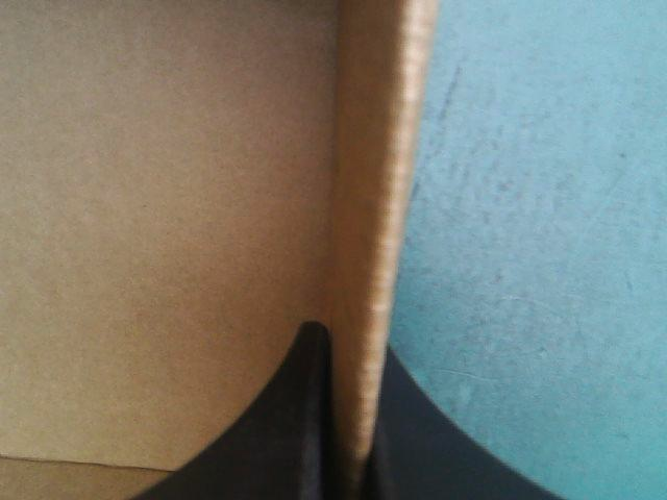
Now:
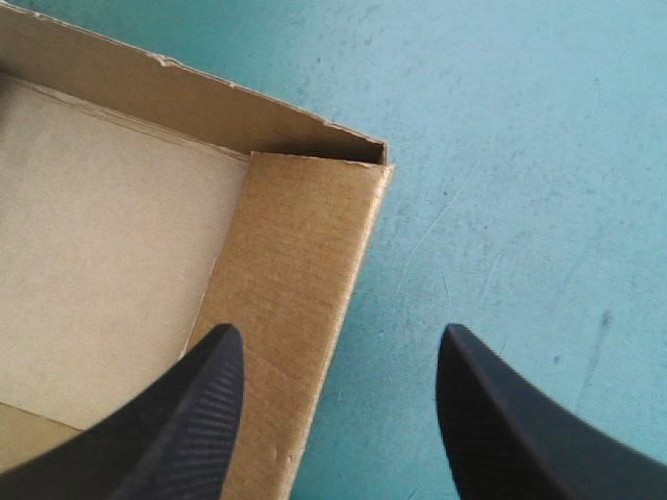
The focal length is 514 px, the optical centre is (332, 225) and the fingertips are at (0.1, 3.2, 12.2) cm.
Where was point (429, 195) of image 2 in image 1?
[600, 159]
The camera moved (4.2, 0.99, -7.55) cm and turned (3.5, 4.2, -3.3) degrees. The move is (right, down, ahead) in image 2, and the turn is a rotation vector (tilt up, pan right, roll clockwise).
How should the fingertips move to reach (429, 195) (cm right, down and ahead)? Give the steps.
Match in image 1: (600, 159)
Lens distortion: small
Without the rotation = (600, 159) rotated by (-3.5, -4.2, 3.3) degrees = (555, 206)
Shift in x = 555 - 429 = 126 px
Pixels from centre = 555 - 332 = 223 px
Depth = (focal length · move right - pixels from centre · move ahead) / shift = (514 · 4.2 - 223 · (-7.55)) / 126 = (2158.8 - (-1683.65)) / 126 = 3842.45 / 126 = 30.5 cm
Right of the camera = (x - centre x) · depth / focal length = (429 - 332) · 30.5 / 514 = 5.8 cm
Down from the camera = (y - centre y) · depth / focal length = (195 - 225) · 30.5 / 514 = -1.8 cm
From the fingertips = (right, down, depth) - fingertips = (5.8, -1.8, 30.5) - (0.1, 3.2, 12.2) = (5.7, -5.0, 18.3) cm
Would the fingertips close on that exact spot? no
